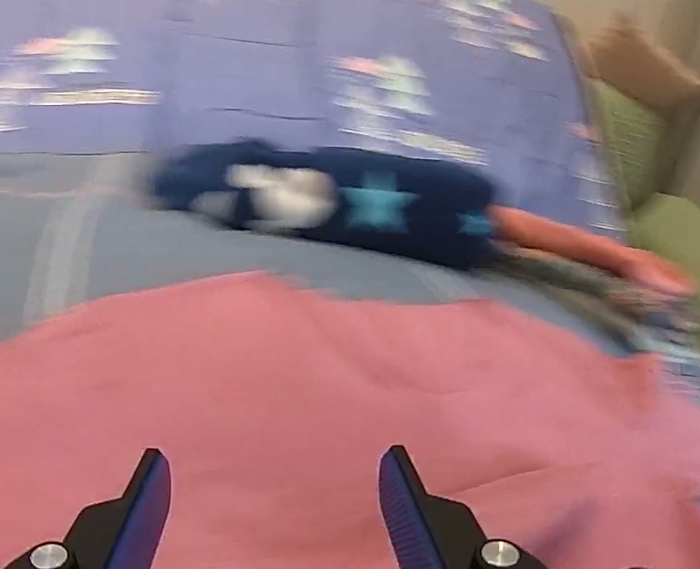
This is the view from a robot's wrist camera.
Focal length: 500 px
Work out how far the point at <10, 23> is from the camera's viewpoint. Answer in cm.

Somewhere near 67.8 cm.

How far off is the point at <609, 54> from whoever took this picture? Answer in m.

Its depth is about 1.187 m.

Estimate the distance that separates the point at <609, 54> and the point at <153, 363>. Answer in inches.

~57.4 in

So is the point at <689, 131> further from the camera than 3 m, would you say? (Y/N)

N

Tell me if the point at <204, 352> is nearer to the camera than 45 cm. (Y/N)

Y

